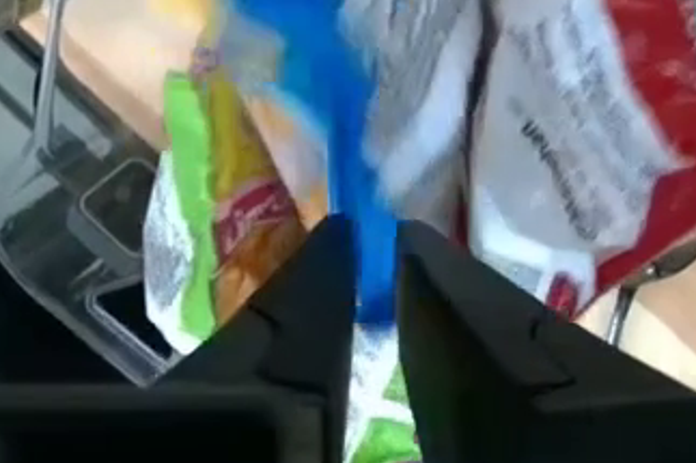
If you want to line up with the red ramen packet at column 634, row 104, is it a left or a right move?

right

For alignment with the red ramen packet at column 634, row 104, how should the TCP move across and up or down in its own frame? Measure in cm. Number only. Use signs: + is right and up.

(4.0, 2.1)

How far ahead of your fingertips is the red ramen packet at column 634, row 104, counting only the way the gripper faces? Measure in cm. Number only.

0.8

